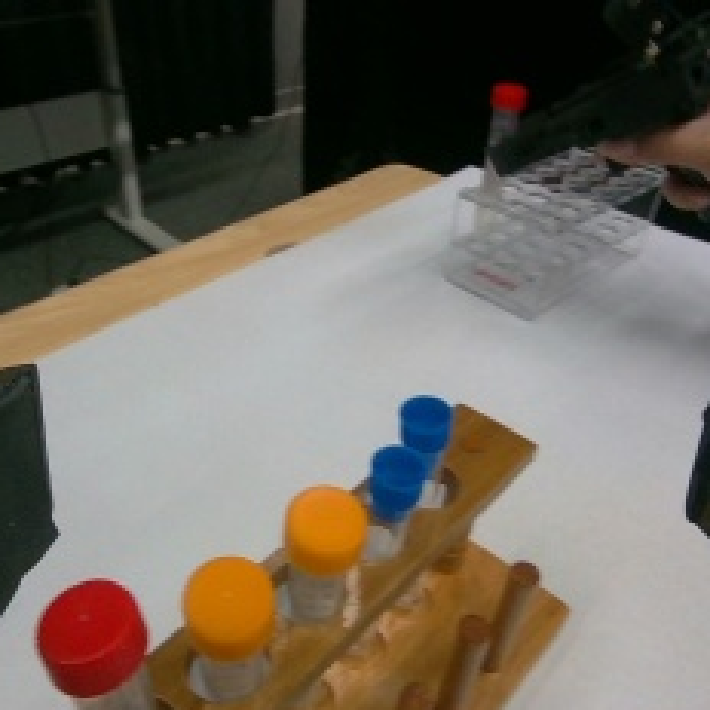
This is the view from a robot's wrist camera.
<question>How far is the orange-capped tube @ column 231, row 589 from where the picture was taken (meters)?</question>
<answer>0.148</answer>
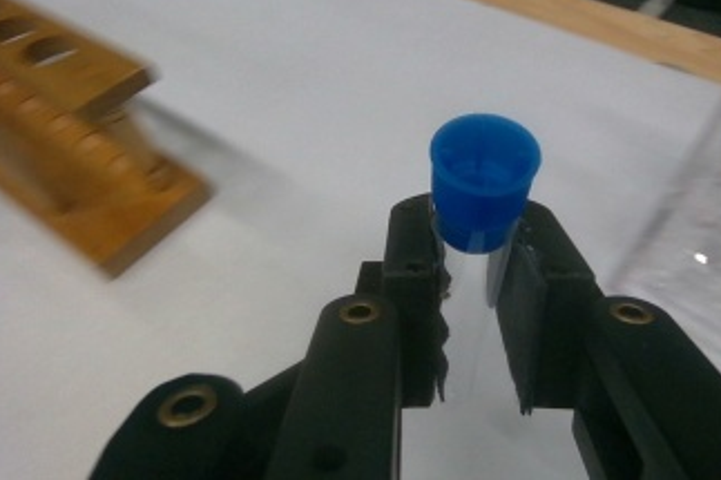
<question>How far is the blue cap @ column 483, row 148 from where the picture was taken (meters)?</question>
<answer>0.075</answer>
